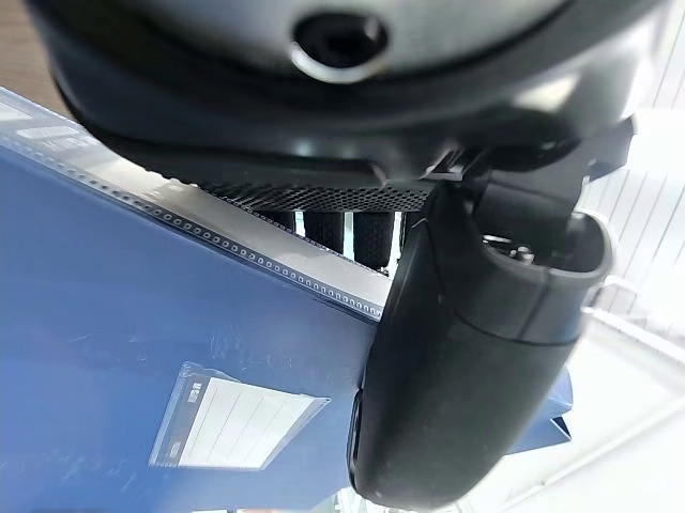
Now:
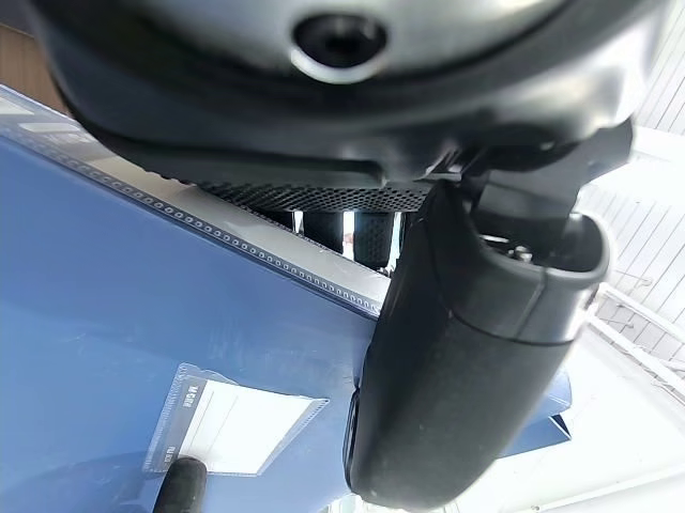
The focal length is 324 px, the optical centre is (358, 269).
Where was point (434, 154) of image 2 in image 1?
on the gripper
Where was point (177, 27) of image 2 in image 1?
on the gripper
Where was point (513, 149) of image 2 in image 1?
on the gripper
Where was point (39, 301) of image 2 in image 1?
out of view
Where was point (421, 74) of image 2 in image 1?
on the gripper
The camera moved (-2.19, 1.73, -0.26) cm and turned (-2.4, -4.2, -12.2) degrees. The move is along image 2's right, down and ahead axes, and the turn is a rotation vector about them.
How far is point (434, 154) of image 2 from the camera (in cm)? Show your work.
Match in image 1: it moves with the camera, so can't triangulate
Estimated depth ≈ 6.0 cm
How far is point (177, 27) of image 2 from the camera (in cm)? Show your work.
Match in image 1: it moves with the camera, so can't triangulate
Estimated depth ≈ 4.6 cm
